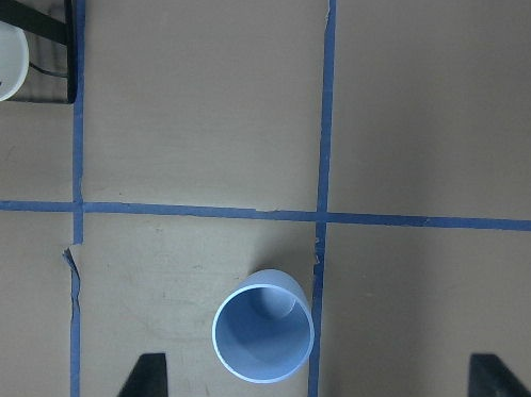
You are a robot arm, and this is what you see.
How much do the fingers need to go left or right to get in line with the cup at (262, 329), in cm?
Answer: Left: 2.7 centimeters
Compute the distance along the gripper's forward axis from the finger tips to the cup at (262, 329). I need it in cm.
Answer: 30.0 centimeters
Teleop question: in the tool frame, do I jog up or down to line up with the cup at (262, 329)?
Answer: Down
